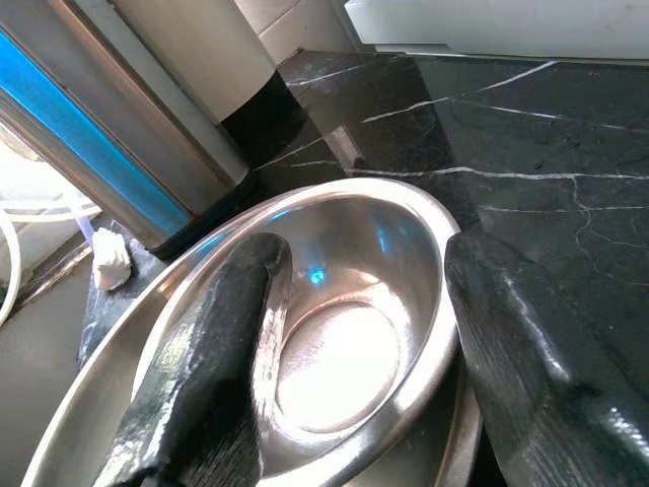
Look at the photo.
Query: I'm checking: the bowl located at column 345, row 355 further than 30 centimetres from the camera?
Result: No.
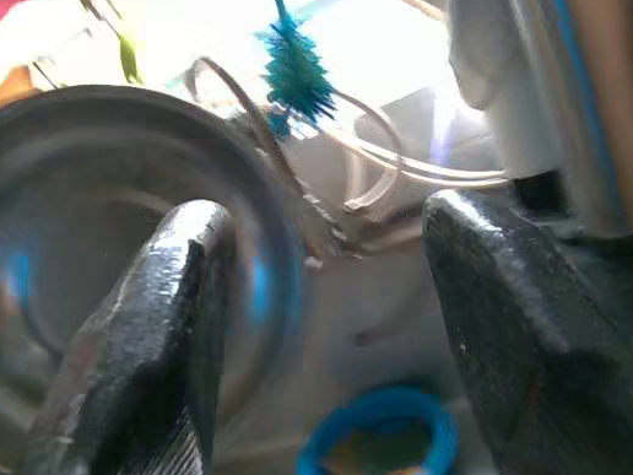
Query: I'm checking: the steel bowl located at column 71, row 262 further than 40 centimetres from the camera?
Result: No.
